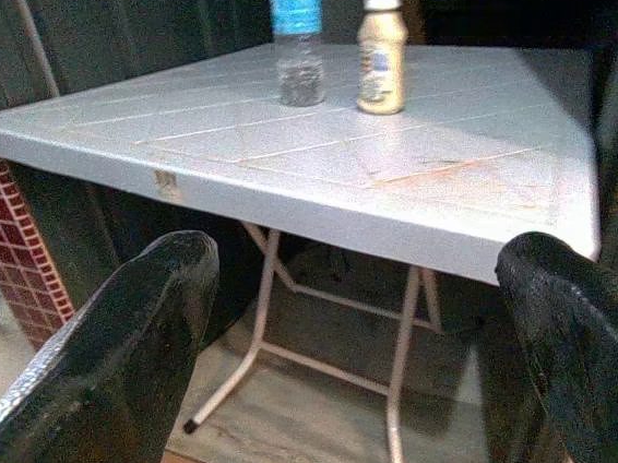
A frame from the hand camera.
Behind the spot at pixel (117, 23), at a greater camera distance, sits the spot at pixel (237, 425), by 23.5 cm.
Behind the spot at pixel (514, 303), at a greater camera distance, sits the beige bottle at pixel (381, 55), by 39.0 cm.
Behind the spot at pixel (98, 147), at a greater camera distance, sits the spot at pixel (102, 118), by 8.7 cm.
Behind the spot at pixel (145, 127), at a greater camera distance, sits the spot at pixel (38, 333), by 39.4 cm.
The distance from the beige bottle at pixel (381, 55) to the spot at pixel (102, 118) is 33.9 cm.
